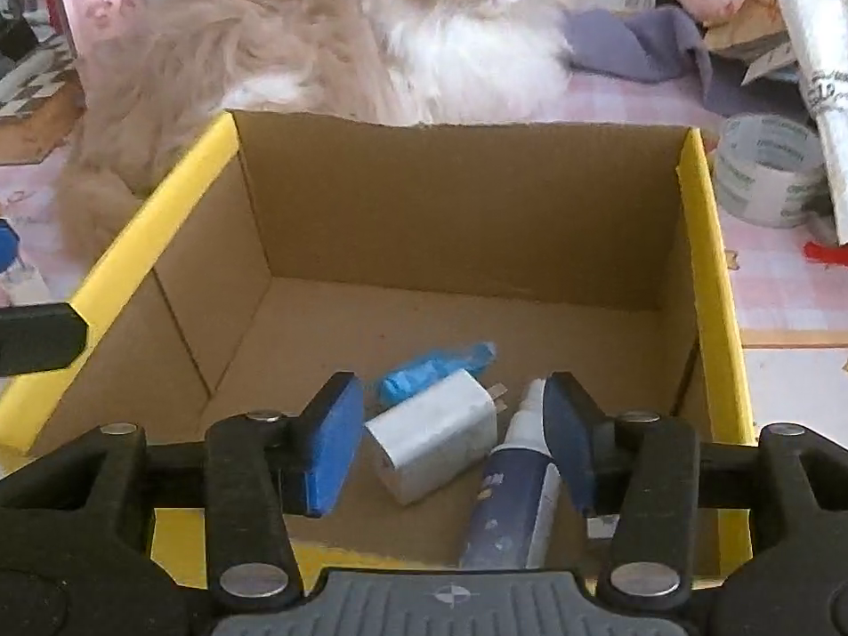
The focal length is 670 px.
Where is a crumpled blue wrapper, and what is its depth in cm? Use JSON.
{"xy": [435, 366], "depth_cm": 29.5}
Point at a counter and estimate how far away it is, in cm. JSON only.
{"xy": [808, 304], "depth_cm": 35.4}
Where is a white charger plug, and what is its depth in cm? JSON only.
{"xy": [431, 433], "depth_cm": 25.8}
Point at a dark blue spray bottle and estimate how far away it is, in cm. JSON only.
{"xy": [515, 487], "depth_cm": 24.4}
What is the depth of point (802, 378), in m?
0.313
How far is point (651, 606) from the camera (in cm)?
5.3
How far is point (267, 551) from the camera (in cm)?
6.0
